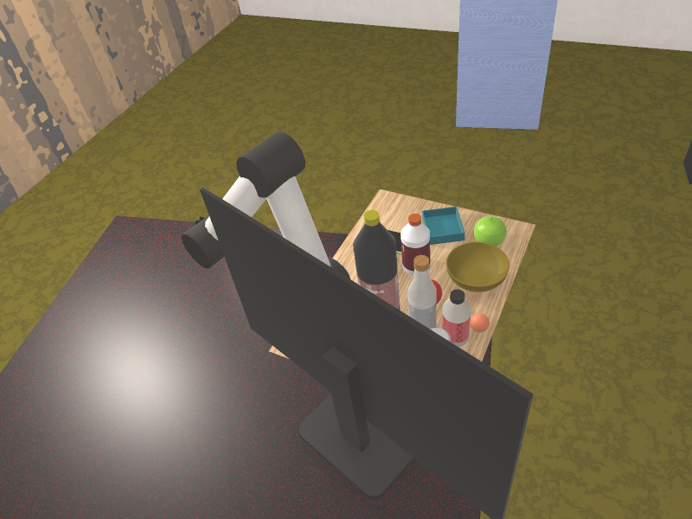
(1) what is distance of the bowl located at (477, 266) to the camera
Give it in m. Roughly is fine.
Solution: around 1.4 m
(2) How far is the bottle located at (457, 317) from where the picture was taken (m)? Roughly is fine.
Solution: around 1.2 m
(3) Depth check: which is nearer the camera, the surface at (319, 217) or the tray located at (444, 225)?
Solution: the tray located at (444, 225)
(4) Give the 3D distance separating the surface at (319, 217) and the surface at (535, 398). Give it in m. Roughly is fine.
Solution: around 1.2 m
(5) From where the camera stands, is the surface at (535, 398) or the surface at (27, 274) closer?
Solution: the surface at (535, 398)
